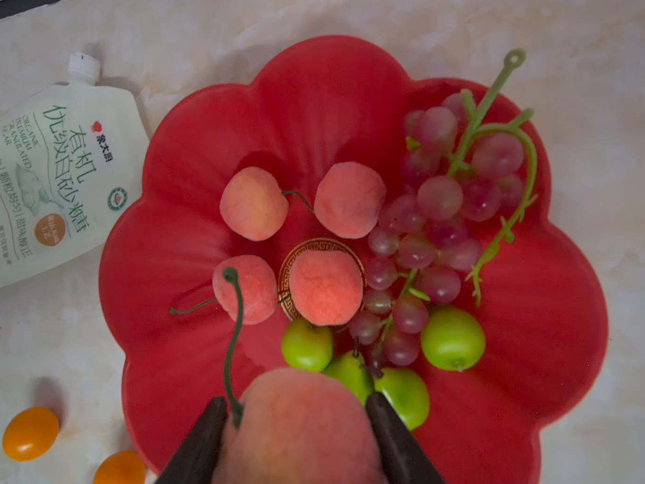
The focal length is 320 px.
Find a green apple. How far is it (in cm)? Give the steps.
Location: (451, 339)
Endpoints: (440, 368), (466, 312)
Apparent span = √((466 - 440)² + (368 - 312)²) = 62 px
Physical span ≈ 3.0 cm
Depth = focal length · physical span / apparent span = 320 · 3.0 / 62 = 15.5 cm
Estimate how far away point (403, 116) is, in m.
0.167
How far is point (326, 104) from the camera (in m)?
0.184
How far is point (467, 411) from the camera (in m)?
0.163
